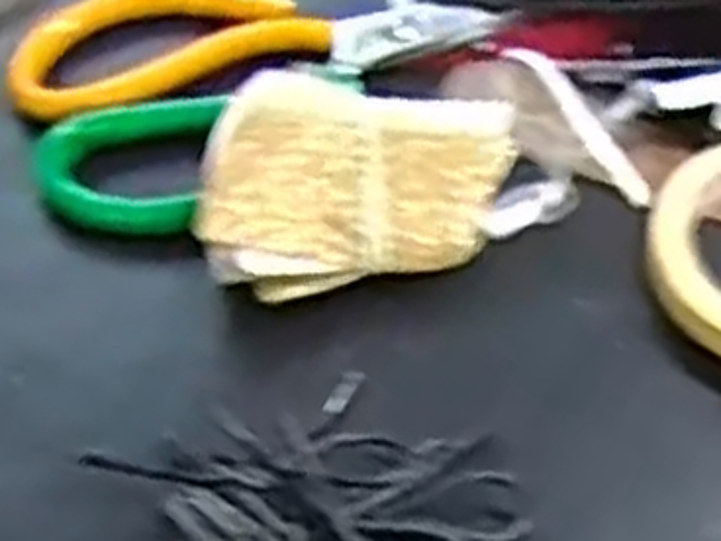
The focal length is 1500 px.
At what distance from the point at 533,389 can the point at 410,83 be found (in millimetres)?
122

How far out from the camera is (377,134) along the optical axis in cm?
42.6

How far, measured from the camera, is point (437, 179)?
42.3cm

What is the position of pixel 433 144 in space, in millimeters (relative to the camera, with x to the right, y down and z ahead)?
(21, -36, 427)

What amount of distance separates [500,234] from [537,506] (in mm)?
93

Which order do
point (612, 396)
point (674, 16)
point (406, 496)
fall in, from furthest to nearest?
point (674, 16), point (612, 396), point (406, 496)

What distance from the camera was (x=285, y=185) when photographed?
1.353 feet

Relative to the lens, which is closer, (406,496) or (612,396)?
(406,496)

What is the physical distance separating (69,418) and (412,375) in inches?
3.64

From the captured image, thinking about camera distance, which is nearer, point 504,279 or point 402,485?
point 402,485

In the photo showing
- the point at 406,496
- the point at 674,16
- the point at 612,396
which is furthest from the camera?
the point at 674,16

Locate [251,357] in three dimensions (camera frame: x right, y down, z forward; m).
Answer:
(-0.030, 0.024, 0.416)

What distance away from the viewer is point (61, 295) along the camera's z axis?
425 millimetres

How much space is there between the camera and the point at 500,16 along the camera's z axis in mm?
490

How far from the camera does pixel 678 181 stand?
0.428 meters

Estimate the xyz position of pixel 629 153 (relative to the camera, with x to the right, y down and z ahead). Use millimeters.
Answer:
(82, -35, 458)

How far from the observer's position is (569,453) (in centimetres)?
38.2

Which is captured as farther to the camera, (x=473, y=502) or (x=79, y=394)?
(x=79, y=394)

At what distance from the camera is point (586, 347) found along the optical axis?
0.406m

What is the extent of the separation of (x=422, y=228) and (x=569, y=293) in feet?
0.147

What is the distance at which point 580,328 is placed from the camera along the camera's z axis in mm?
410

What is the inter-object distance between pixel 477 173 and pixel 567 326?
0.170ft
